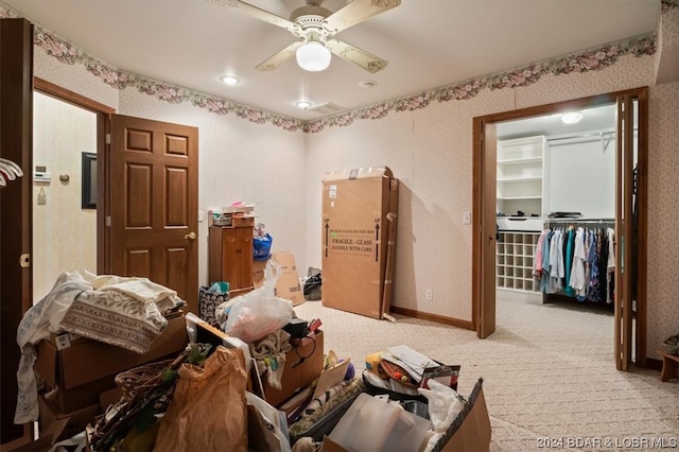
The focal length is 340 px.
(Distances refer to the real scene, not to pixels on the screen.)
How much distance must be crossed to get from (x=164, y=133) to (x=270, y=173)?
1.56 metres

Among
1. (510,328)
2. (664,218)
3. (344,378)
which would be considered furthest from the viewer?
(510,328)

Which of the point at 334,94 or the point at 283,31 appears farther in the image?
the point at 334,94

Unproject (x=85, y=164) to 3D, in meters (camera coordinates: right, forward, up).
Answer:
(-2.93, 3.92, 0.70)

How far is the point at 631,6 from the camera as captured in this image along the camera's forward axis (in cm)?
227

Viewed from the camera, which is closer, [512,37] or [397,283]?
[512,37]

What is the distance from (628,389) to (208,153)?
14.4 ft

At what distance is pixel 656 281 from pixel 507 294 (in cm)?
265

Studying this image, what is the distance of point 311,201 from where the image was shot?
514cm

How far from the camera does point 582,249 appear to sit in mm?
4363

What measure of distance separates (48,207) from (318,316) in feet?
10.4

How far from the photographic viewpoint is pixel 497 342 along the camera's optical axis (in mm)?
3230

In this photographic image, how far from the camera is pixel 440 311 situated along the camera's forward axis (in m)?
3.76

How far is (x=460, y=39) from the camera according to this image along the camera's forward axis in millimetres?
2695

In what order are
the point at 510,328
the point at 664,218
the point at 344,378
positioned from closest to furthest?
the point at 344,378 < the point at 664,218 < the point at 510,328

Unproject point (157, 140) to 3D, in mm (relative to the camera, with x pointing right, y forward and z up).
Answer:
(-1798, 3354, 844)

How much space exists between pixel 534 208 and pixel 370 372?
475 cm

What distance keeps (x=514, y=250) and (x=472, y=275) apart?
2.21 meters

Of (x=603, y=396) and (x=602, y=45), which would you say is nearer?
(x=603, y=396)

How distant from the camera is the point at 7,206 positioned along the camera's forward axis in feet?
5.42

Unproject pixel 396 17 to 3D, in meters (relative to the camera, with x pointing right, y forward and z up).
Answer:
(0.40, 2.37, 1.46)

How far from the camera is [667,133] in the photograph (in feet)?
8.41

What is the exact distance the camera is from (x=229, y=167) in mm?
4250
